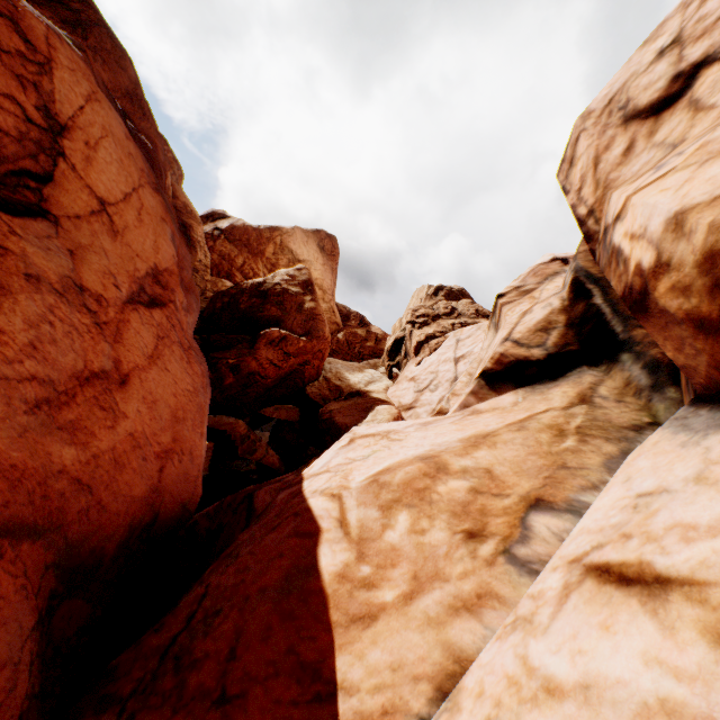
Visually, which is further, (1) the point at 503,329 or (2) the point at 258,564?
(1) the point at 503,329

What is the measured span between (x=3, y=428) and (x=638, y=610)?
7349 millimetres

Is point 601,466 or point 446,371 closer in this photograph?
point 601,466

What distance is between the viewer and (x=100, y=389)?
6984mm

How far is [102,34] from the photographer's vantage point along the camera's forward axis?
2331 cm

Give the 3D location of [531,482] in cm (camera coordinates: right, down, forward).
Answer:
(266, 189, 558)

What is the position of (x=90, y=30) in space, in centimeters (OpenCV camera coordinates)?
(-1686, -2059, 2253)

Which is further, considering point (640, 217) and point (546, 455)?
point (546, 455)

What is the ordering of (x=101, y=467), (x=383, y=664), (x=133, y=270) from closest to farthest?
(x=383, y=664), (x=101, y=467), (x=133, y=270)

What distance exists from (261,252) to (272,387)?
19.4m

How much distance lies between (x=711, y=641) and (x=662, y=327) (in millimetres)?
3319

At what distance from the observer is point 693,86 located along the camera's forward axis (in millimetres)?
5871

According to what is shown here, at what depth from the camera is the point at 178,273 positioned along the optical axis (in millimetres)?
11328

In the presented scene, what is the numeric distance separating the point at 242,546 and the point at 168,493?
11.2 ft

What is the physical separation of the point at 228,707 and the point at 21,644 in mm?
2985

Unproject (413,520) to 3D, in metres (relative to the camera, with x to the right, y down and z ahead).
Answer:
(0.81, 2.44, 5.47)

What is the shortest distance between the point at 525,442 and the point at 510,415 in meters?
1.09

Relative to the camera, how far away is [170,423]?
944 cm

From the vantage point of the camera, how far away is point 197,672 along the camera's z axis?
465 centimetres

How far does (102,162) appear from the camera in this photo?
360 inches

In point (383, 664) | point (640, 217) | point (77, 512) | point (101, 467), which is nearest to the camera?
point (383, 664)

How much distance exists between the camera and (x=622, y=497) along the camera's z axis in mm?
3568

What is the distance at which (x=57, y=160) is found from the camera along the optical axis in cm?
805
